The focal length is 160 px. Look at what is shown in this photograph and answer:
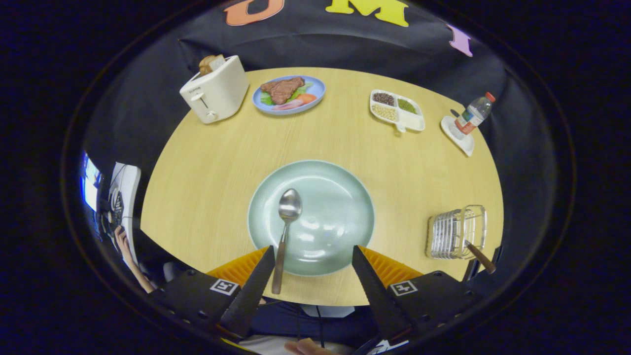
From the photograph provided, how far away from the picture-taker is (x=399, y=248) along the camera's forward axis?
239 mm

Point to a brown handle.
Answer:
[480, 257]

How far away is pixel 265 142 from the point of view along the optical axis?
0.330m

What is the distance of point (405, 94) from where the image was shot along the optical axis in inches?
16.90

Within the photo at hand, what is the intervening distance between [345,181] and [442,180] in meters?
0.247

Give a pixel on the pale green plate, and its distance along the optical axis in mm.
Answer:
[340,197], 273 mm

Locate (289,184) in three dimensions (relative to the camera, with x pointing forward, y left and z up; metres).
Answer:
(0.281, 0.055, -0.006)

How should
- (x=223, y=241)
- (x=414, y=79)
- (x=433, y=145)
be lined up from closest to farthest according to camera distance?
(x=223, y=241) → (x=433, y=145) → (x=414, y=79)

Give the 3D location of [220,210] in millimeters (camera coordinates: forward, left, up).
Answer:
(266, 199, -66)

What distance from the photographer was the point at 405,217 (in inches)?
10.36

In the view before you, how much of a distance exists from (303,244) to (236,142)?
29.8 cm

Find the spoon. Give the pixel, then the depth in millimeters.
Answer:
[286, 231], 244 millimeters

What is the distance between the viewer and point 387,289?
2.60 inches

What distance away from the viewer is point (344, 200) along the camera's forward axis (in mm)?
271

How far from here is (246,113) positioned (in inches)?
14.79

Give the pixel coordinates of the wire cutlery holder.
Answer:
(456, 232)

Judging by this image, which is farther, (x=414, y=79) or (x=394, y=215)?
(x=414, y=79)

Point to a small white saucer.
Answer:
(458, 136)

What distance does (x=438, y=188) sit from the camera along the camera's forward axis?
0.937 ft

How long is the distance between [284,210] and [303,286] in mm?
160

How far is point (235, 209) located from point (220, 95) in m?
0.296

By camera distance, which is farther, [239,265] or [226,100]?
[226,100]

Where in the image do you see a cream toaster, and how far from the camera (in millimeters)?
(215, 89), 232 millimeters
